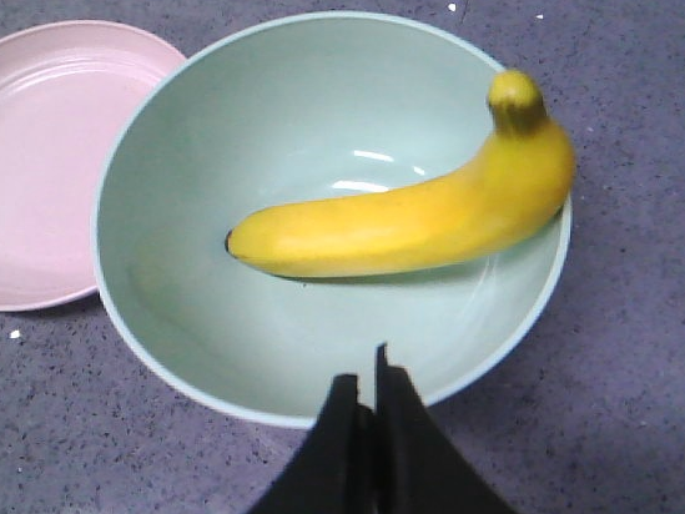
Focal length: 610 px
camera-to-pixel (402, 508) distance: 2.8 inches.
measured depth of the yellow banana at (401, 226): 10.7 inches.
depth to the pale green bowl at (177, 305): 11.3 inches.
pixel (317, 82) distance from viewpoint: 12.6 inches.
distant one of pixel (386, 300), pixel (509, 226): Pixel (386, 300).
